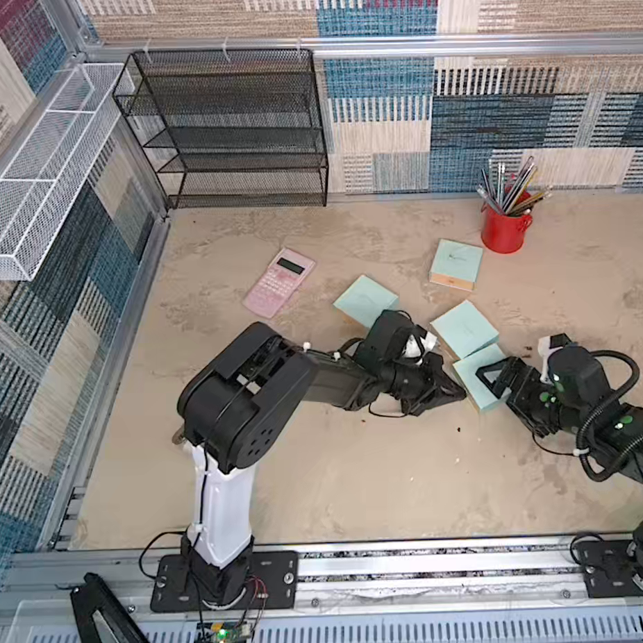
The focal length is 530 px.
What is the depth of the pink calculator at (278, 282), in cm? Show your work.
Physical span ≈ 15.8 cm
Opposite edges: (255, 313), (301, 252)
Apparent span = √((301 − 255)² + (313 − 252)²) = 76 px
Distance from the camera = focal length × physical span / apparent span = 530 × 15.8 / 76 = 110.2 cm
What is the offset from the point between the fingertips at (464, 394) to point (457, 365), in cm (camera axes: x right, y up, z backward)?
-1.1, 4.8, -1.2
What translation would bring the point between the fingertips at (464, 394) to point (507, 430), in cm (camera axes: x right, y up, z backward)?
6.2, -4.1, 6.3
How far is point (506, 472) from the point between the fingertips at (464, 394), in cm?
13.8
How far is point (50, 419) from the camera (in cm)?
86.3
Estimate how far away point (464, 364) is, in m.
0.925
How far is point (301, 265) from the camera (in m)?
1.083
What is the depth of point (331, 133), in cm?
113.4
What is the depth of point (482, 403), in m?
0.880
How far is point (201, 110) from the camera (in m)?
1.078
